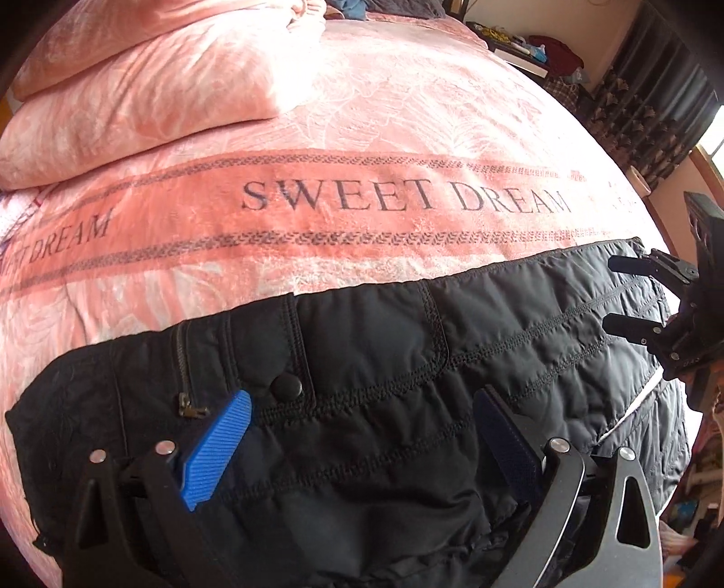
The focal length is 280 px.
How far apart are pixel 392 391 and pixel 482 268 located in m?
0.13

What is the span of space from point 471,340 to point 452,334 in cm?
1.6

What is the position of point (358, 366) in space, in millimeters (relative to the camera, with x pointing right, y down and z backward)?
(-2, 37, -171)

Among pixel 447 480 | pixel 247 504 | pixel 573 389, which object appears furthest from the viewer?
pixel 573 389

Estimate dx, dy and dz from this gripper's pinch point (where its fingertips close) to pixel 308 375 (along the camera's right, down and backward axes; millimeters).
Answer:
(-32, 7, -34)

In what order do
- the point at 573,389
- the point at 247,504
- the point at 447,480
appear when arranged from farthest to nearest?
the point at 573,389, the point at 447,480, the point at 247,504

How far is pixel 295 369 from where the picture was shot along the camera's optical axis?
0.540ft

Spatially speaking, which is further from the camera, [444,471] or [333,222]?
[333,222]

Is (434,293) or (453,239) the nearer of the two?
(434,293)

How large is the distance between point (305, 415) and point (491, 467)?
0.14 meters

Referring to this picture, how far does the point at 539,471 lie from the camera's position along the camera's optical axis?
0.188ft

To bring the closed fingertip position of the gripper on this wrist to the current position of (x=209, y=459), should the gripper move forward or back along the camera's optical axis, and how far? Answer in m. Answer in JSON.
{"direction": "back", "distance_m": 0.061}

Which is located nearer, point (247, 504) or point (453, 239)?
point (247, 504)

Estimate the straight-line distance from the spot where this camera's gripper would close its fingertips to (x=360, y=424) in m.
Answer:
0.04

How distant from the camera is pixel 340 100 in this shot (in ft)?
1.05

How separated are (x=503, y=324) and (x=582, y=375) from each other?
0.11 meters

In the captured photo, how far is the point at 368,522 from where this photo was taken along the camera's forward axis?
0.13m

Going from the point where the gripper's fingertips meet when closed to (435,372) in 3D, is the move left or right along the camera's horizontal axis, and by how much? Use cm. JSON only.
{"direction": "right", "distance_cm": 5.0}

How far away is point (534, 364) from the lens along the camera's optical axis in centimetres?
18.7

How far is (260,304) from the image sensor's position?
0.589 ft

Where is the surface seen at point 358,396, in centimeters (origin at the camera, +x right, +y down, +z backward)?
(-0.2, 5.4, -16.3)

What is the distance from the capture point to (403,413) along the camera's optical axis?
0.534 ft

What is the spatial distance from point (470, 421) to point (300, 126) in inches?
13.89

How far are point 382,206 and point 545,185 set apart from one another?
10.23 inches

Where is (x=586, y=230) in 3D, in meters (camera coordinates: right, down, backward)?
(0.315, -0.107, -0.283)

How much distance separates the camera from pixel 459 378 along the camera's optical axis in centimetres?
17.8

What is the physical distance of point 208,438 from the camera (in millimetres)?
73
